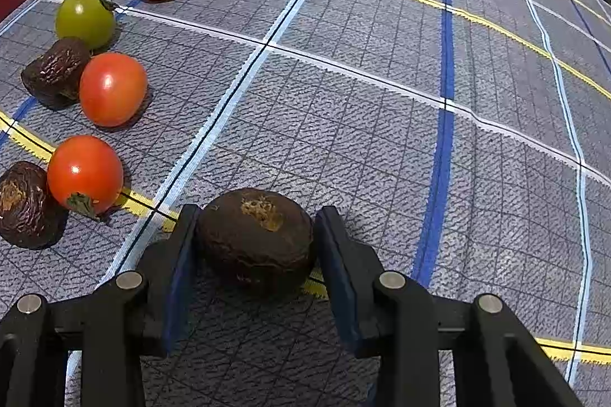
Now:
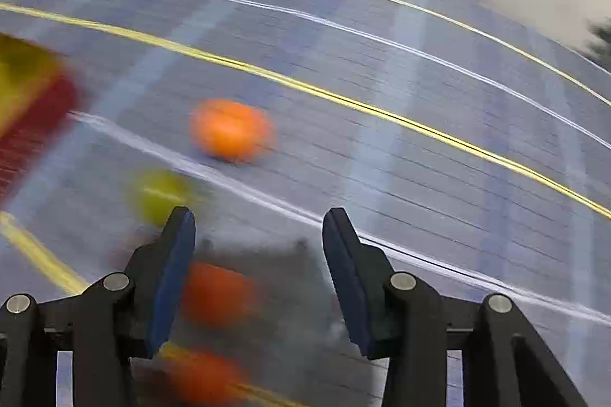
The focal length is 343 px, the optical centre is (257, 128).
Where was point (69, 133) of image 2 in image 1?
[19, 9]
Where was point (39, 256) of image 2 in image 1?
out of view
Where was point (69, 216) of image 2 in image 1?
[4, 64]
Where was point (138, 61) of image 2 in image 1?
out of view
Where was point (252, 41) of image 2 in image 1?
out of view
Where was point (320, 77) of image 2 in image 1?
out of view
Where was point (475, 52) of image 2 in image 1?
out of view
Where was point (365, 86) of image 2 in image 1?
out of view
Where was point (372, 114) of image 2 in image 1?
out of view
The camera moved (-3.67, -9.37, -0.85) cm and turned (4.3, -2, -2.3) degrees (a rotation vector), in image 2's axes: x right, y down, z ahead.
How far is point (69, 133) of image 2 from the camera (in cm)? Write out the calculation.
Match in image 1: (19, 9)
Lens distortion: too large to triangulate
Estimated depth ≈ 24.4 cm
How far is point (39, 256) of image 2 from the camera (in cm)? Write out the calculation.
Match in image 1: out of view, so can't triangulate
Estimated depth ≈ 17.6 cm
